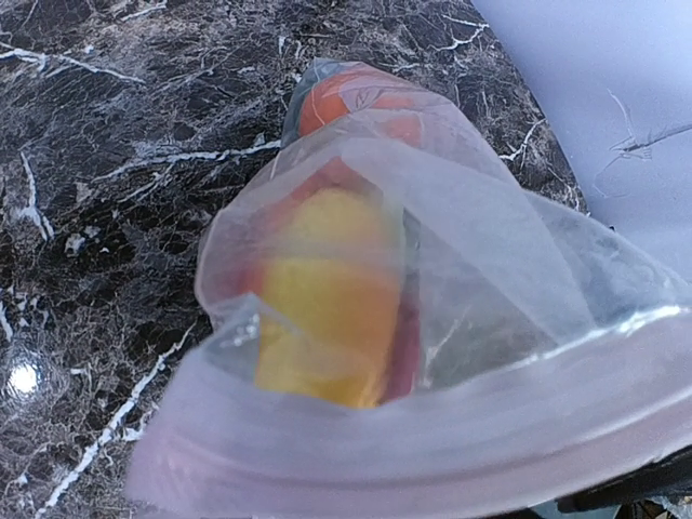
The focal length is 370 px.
### how much further back is the surface at (570, 41) compared to the surface at (137, 49)
I need it in meters. Format: JSON
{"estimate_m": 0.205}

### how much further back is the surface at (271, 124) compared to the surface at (155, 213)
I need it in meters. Format: JSON
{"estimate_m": 0.049}

### Measure how far the surface at (51, 87) and the surface at (155, 213) are from each other. I need it in meters. Format: JSON
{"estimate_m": 0.139}

### Give an estimate of the distance between the surface at (271, 124) and the surface at (137, 49). I need it in meters. Format: JSON
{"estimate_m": 0.133}

### What's the distance from my viewpoint to the surface at (51, 87), in meters? Format: JSON
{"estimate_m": 0.201}

### distance the surface at (570, 41) and the surface at (187, 235)
I need it in meters. Format: JSON
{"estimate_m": 0.616}

